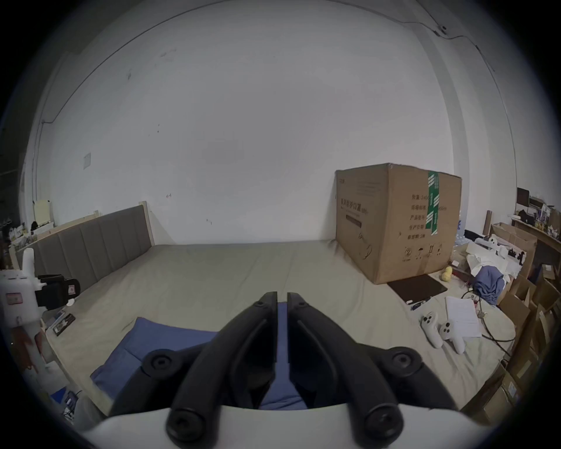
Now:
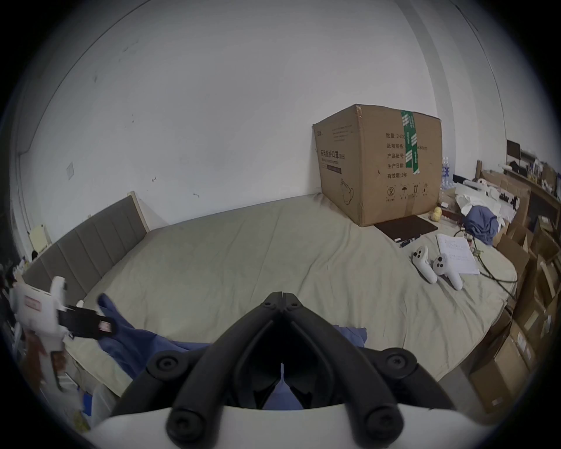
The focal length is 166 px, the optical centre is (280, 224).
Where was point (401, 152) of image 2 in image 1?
[423, 213]
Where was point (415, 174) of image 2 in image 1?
[432, 235]
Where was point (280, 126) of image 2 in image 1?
[304, 167]
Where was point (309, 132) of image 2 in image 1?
[331, 178]
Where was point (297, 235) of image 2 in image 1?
[310, 287]
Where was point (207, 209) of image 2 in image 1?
[217, 238]
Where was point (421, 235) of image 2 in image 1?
[431, 297]
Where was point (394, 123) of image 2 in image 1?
[421, 184]
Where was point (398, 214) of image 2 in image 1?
[411, 273]
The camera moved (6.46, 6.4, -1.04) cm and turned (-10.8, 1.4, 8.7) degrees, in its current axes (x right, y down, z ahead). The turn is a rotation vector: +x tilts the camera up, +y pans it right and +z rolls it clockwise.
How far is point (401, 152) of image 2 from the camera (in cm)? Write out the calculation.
Same point in image 1: (423, 213)
Lens distortion: too large to triangulate
Estimated depth ≈ 51.8 cm
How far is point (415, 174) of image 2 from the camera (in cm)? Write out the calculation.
Same point in image 1: (432, 235)
Lens distortion: too large to triangulate
Estimated depth ≈ 55.9 cm
